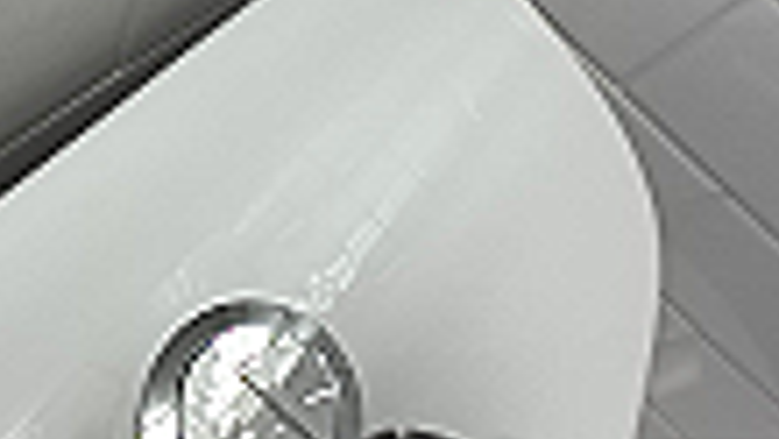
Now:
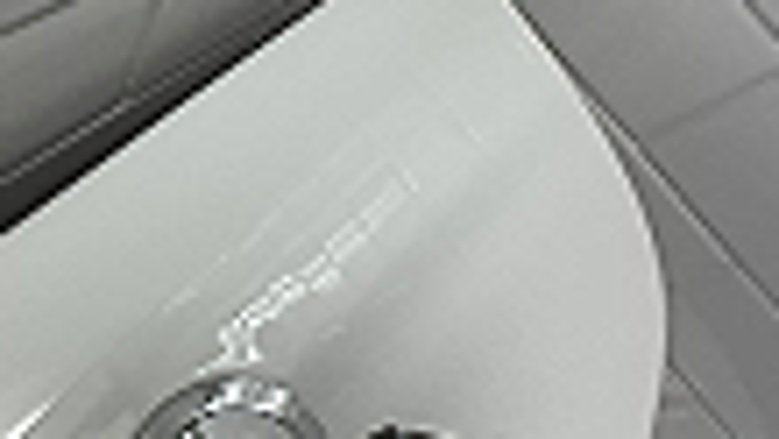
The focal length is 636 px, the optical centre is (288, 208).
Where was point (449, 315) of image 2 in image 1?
[450, 248]
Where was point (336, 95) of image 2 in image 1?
[324, 48]
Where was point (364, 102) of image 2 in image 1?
[352, 54]
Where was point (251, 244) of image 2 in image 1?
[254, 187]
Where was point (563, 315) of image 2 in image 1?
[560, 244]
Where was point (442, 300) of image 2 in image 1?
[443, 235]
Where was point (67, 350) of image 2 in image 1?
[85, 290]
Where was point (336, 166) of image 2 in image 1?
[330, 113]
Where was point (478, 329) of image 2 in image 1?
[479, 260]
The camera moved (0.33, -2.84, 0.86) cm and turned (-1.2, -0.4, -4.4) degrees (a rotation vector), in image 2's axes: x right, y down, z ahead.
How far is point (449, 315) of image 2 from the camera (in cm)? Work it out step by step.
Match in image 1: (450, 248)
Lens distortion: small
Corrected for the turn = (450, 248) rotated by (1.2, 0.4, 4.4) degrees = (451, 247)
Parallax in y = 247 - 315 = -68 px
Pixels from centre = 247 - 208 = 39 px
Depth = (focal length * move down - pixels from centre * move ahead) / parallax = (636 * (-2.84) - 39 * 0.86) / (-68) = (-1806.24 - 33.54) / (-68) = -1839.78 / (-68) = 27.1 cm
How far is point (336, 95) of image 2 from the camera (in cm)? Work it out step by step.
Match in image 1: (324, 48)
Lens distortion: small
Corrected for the turn = (324, 48) rotated by (1.2, 0.4, 4.4) degrees = (341, 37)
Parallax in y = 37 - 95 = -58 px
Pixels from centre = 37 - 208 = -171 px
Depth = (focal length * move down - pixels from centre * move ahead) / parallax = (636 * (-2.84) - (-171) * 0.86) / (-58) = (-1806.24 - (-147.06)) / (-58) = -1659.18 / (-58) = 28.6 cm
